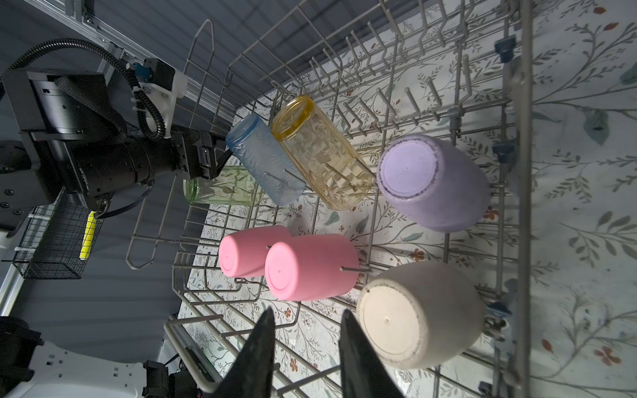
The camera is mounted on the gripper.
fingers to the beige cup forward along the gripper's pointing direction (centimetres) ... 3.4
lateral move to align with the beige cup (centimetres; use signs: + is right) ... +6.9
